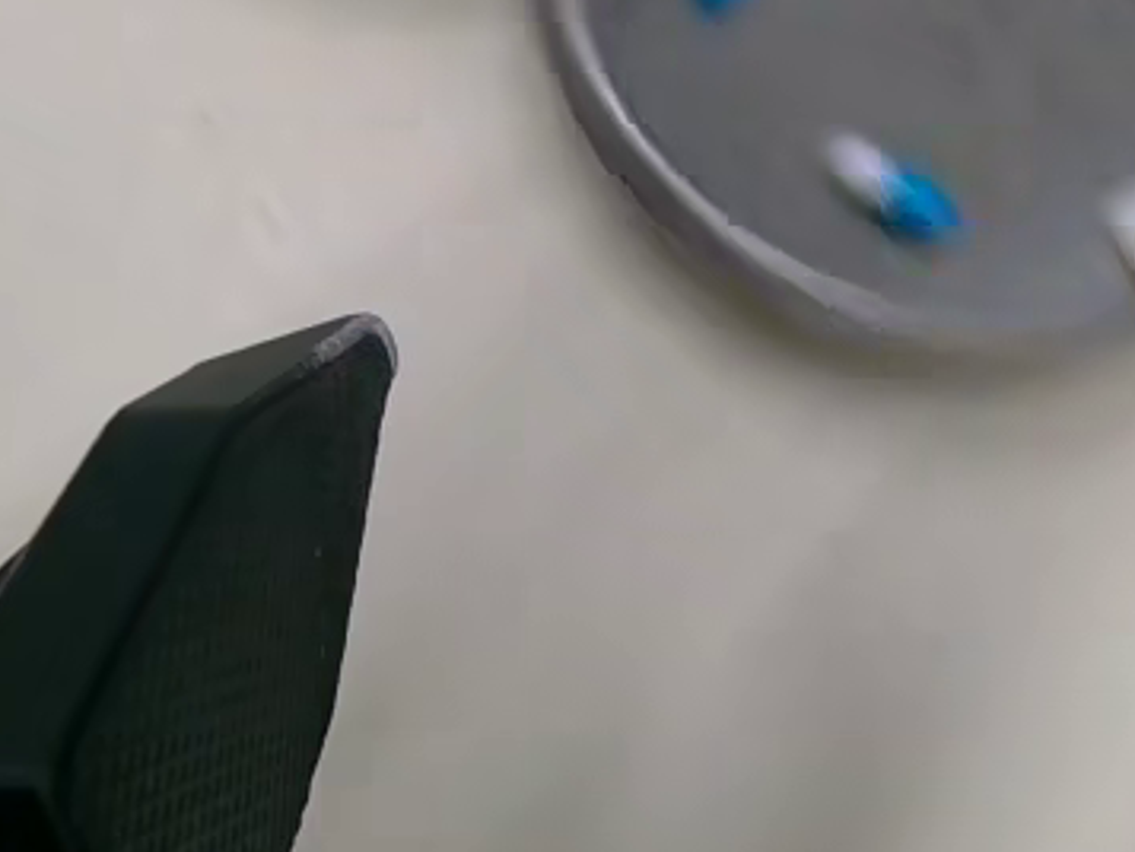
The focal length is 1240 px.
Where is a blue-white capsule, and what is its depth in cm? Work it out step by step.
Pixel: (914, 211)
Endpoints: (834, 141), (949, 237)
Span in the image = √((949 − 834)² + (237 − 141)²) = 150 px
True span ≈ 2.3 cm
Depth = focal length × true span ÷ span in the image = 1240 × 2.3 ÷ 150 = 19.0 cm
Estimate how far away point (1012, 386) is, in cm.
18.2
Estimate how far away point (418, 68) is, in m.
0.182
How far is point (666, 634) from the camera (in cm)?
15.7
